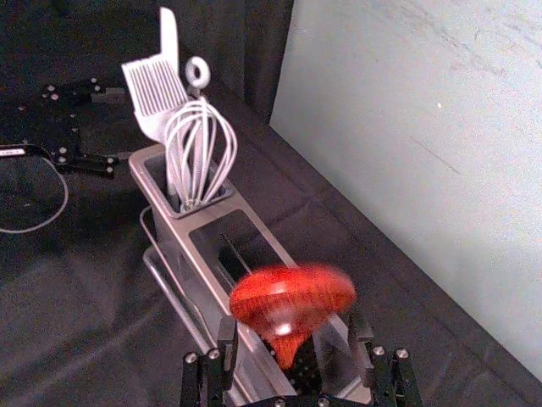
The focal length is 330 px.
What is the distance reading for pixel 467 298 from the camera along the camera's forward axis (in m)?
0.784

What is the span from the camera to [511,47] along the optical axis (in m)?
0.510

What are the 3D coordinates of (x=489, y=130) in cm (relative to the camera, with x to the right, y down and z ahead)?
(38.8, -13.1, 58.4)

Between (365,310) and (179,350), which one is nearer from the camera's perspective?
(179,350)

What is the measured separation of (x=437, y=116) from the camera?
645mm

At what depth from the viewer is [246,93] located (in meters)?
0.947

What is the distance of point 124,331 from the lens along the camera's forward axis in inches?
13.10

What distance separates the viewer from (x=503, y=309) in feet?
2.372

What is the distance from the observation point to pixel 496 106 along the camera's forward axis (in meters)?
0.560

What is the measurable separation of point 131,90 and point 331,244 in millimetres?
324

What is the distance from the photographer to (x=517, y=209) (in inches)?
23.97

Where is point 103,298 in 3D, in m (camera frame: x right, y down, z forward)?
(-0.175, 0.099, 0.348)

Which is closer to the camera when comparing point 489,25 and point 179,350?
point 179,350

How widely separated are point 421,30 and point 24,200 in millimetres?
676

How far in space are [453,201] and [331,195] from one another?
1.175 ft

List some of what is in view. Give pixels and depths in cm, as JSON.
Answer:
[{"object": "brush", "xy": [158, 92], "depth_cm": 20.9}]

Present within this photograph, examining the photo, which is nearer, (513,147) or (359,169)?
(513,147)

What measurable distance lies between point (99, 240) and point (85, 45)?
16.86 inches
